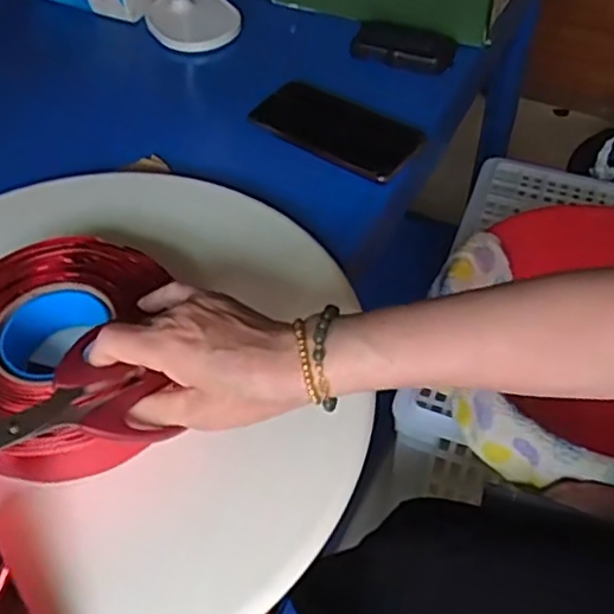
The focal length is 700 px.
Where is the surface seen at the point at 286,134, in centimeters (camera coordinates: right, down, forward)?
(-2.0, -16.7, 67.5)

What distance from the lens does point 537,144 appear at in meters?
1.762

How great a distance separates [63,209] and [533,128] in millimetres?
1426

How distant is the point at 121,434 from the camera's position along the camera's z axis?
1.263ft

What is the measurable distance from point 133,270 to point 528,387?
282 mm

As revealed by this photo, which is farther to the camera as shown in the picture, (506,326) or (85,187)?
(85,187)

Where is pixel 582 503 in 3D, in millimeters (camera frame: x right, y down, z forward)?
(235, 167, 598)

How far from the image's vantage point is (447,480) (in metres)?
0.817

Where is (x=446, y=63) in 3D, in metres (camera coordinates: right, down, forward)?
(0.148, -0.259, 0.738)

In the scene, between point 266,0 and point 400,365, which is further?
point 266,0

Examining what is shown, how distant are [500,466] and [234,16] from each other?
0.585 metres

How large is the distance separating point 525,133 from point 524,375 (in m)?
1.527

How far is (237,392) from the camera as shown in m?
0.375

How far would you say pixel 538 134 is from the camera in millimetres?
1738

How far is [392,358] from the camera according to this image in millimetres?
369

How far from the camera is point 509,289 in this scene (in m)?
0.370

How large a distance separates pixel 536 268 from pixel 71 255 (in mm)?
481

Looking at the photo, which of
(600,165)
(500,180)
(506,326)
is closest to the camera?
(506,326)

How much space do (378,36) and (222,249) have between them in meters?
0.338

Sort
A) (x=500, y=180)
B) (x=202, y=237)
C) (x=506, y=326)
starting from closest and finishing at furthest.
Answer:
(x=506, y=326) → (x=202, y=237) → (x=500, y=180)

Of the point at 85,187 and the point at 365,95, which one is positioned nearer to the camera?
the point at 85,187

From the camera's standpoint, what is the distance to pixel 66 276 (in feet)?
1.620

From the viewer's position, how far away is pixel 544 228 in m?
0.758
